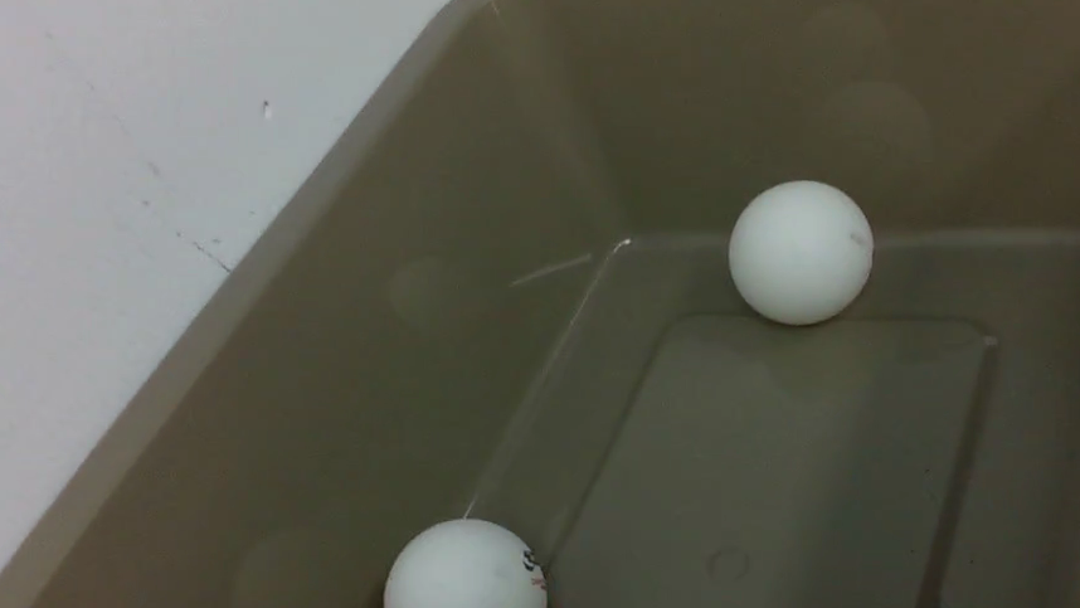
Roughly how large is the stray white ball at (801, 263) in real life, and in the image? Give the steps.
True size ≈ 3.8 cm
Opposite edges: (801, 181), (801, 324)
Size in pixels = 324 − 181 = 143 px
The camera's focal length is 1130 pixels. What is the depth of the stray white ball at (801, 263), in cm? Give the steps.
Depth = focal length × true size ÷ size in pixels = 1130 × 3.8 ÷ 143 = 30.0 cm
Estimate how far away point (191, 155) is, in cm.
26.6
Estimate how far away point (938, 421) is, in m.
0.293
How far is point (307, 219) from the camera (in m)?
0.279
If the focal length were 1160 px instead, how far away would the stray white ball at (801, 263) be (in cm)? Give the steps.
Depth = focal length × true size ÷ size in pixels = 1160 × 3.8 ÷ 143 = 30.8 cm
